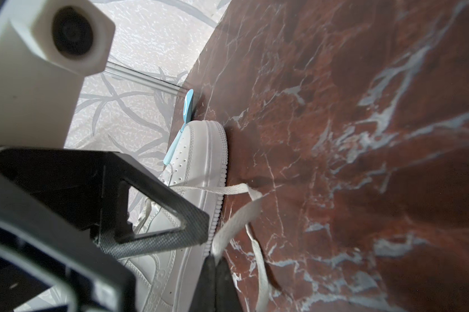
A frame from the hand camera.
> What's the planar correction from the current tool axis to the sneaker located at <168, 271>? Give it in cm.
left 4.5 / down 10.3
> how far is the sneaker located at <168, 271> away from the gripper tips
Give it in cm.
13.1
